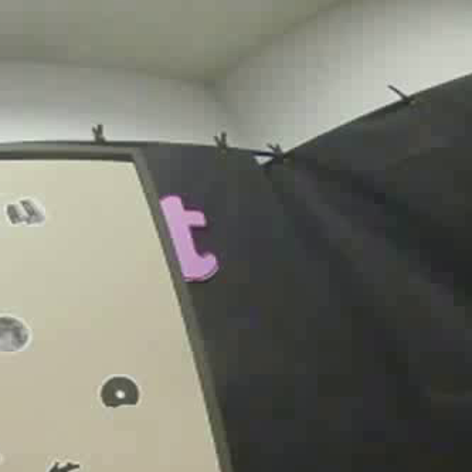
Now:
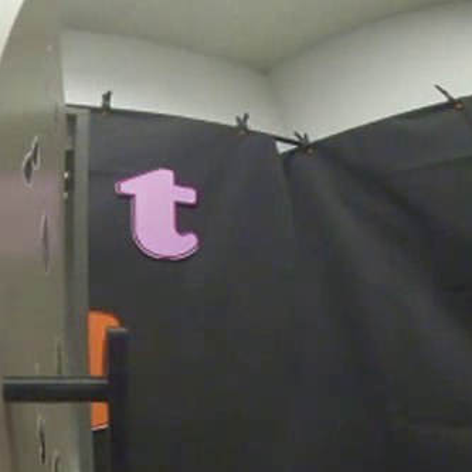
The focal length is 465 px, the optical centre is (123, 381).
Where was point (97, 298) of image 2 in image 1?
hidden
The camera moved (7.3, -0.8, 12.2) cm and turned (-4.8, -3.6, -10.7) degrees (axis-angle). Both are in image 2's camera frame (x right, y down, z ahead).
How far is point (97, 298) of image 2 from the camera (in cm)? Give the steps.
Same point in image 1: hidden, so can't triangulate
Depth by eye ≈ 86.5 cm
